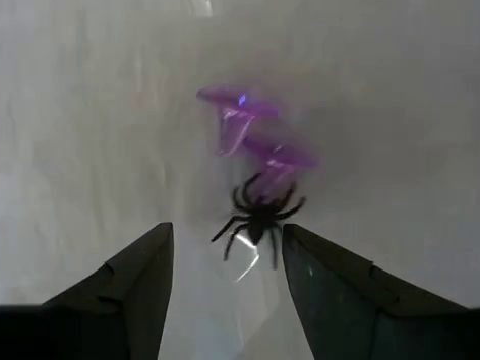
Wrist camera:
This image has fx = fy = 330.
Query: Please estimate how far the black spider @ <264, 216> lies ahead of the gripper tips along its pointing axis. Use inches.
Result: About 0.4 in along the axis.
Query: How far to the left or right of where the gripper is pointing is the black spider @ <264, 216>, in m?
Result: 0.013 m right or so.
